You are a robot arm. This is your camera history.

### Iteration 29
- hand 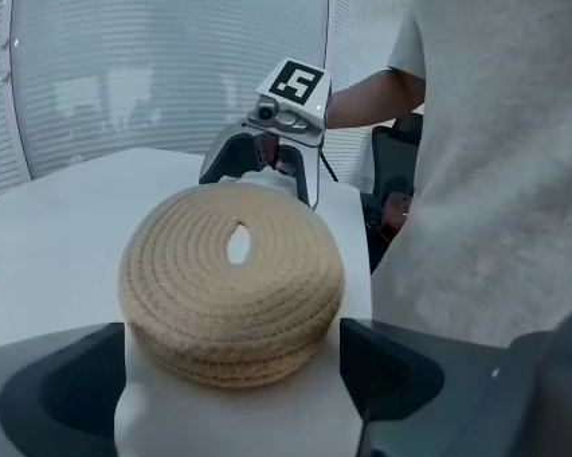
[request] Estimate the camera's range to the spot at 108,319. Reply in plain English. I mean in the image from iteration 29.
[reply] About 0.10 metres.
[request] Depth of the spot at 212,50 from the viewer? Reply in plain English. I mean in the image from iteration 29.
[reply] It's roughly 0.47 metres from the lens.

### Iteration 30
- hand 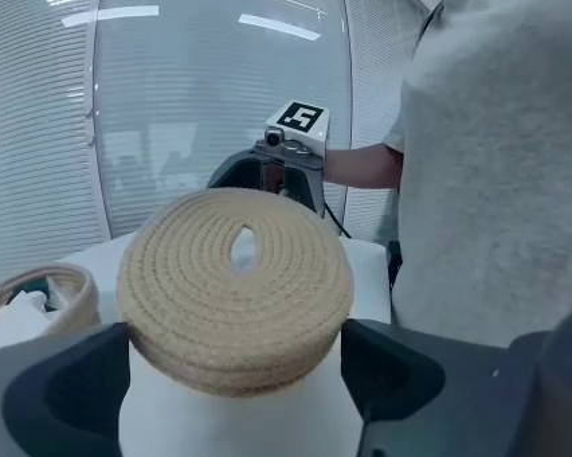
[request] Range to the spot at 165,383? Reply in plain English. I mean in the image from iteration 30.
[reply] The camera is 0.15 metres from the spot at 165,383.
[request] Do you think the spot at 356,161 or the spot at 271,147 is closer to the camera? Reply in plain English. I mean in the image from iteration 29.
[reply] The spot at 271,147, I think.
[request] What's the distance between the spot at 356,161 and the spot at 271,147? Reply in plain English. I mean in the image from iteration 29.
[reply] Roughly 1.17 metres.
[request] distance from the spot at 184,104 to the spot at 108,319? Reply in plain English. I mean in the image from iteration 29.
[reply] It's about 0.63 metres.
